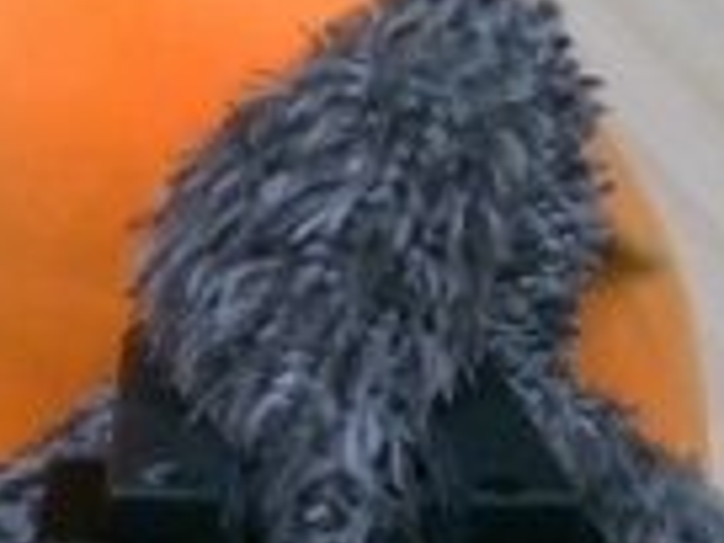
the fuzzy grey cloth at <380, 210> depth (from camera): 8.6 cm
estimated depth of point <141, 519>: 7.2 cm
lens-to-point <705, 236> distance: 27.6 cm
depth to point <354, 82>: 9.0 cm
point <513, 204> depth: 9.5 cm
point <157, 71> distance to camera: 9.9 cm
